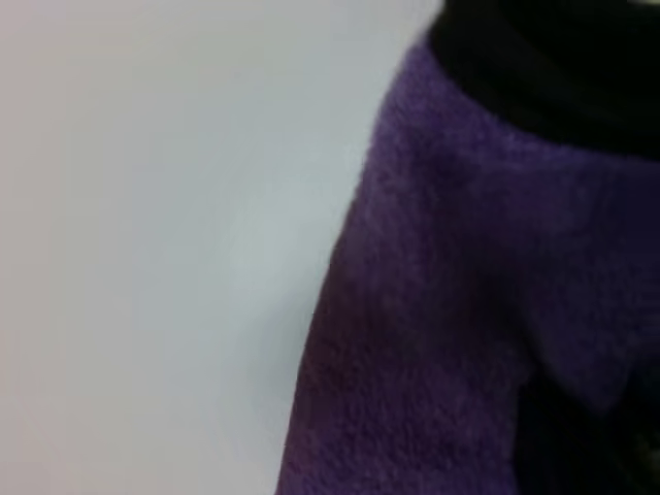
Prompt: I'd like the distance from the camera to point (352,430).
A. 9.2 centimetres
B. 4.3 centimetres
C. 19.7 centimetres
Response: C

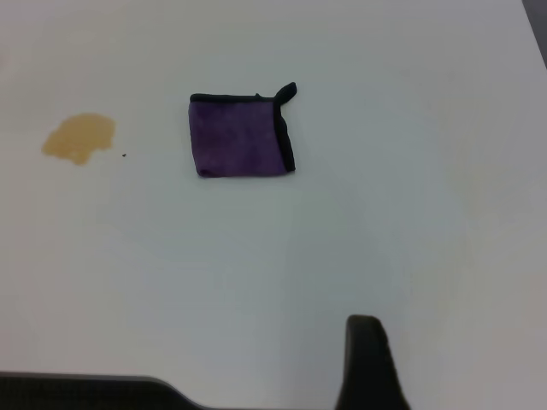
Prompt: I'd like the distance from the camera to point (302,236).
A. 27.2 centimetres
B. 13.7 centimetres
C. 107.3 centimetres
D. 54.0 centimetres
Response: D

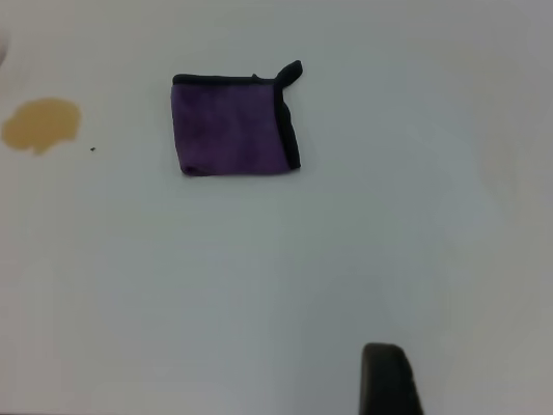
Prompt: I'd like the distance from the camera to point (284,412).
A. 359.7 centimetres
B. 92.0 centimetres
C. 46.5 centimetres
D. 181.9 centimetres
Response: C

